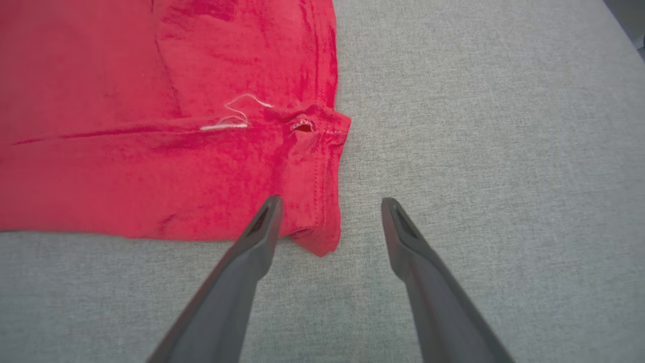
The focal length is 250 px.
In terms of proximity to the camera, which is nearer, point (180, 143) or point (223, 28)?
point (180, 143)

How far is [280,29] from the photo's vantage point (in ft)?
0.574

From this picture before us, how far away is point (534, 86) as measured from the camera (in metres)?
0.169

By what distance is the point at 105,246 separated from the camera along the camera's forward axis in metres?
0.143

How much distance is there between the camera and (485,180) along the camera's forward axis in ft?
0.489

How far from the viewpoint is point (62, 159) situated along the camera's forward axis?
0.143m

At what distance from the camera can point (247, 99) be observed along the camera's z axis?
0.159 meters

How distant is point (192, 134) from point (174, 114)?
0.078 feet

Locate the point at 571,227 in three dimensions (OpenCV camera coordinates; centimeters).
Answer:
(15.0, 2.8, 14.2)

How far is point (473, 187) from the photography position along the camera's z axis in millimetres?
148

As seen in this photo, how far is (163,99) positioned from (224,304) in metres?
0.152

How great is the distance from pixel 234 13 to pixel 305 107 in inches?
3.78

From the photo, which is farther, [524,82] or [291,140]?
[524,82]

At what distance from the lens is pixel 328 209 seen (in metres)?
0.130

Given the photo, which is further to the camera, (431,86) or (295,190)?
(431,86)

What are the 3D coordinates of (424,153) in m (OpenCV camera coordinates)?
(0.064, -0.017, 0.154)

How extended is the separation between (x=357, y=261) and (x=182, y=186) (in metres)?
0.108

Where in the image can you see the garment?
(150, 150)
